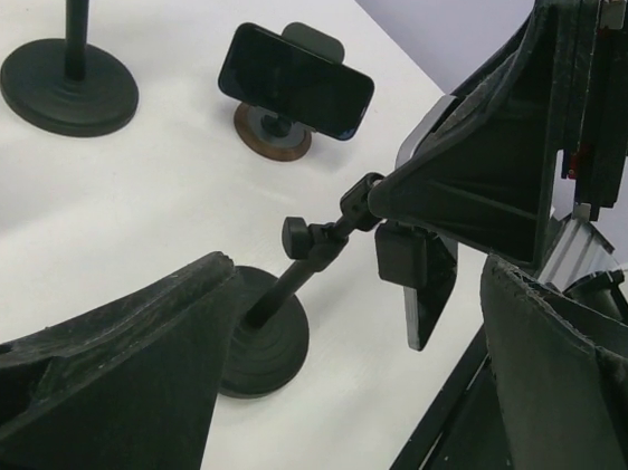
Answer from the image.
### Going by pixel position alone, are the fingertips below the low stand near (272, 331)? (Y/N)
N.

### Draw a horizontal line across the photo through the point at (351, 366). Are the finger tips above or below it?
Above.

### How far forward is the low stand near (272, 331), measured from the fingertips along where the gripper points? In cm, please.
9.9 cm.

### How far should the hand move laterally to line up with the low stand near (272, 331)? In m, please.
Left: 0.083 m.

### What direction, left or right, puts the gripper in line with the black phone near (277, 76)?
Left.

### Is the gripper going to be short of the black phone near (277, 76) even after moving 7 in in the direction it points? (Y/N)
Y.

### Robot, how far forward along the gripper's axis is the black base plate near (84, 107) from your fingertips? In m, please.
0.263 m.

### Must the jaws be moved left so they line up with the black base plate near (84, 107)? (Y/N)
Y.

